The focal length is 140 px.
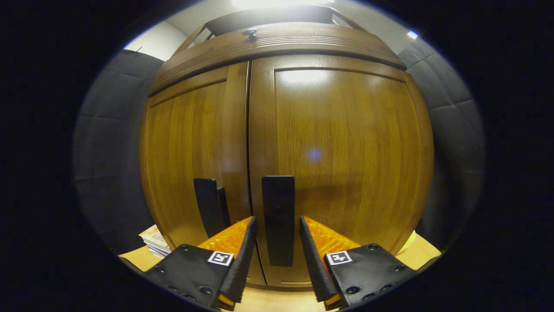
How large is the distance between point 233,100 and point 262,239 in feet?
0.678

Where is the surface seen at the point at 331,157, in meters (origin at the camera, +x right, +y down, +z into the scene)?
(0.058, -0.002, 0.142)

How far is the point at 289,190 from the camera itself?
131mm

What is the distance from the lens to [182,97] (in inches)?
6.48

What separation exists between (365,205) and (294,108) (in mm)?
158

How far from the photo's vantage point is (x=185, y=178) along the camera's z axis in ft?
0.575

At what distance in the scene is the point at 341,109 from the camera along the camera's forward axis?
135mm

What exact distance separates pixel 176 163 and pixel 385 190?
30.1 cm

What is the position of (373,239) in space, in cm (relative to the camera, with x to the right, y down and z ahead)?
(14.7, 14.0, 14.0)

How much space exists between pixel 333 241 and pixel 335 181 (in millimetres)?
78

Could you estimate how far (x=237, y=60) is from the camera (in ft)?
0.480

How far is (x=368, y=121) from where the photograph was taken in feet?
0.430

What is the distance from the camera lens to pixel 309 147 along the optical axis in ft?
0.475

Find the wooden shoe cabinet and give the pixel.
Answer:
(337,143)

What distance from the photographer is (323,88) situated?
5.31 inches
